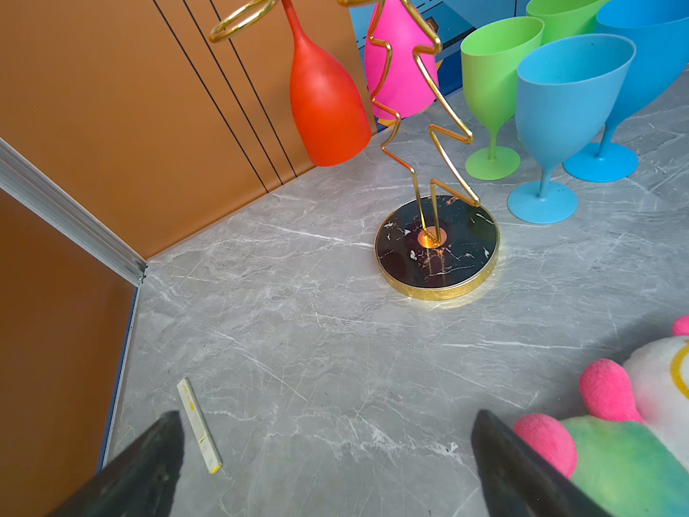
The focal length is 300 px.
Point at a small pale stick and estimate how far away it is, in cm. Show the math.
Position in the image: (198, 425)
Opposite edges: (181, 379), (217, 472)
Size in pixels = sqrt((217 - 181)^2 + (472 - 379)^2) = 100 px
Physical size: about 12.8 cm
Depth = focal length * physical size / size in pixels = 300 * 12.8 / 100 = 38.4 cm
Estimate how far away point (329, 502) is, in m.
0.279
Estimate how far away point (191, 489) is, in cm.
33.1
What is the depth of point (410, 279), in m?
0.365
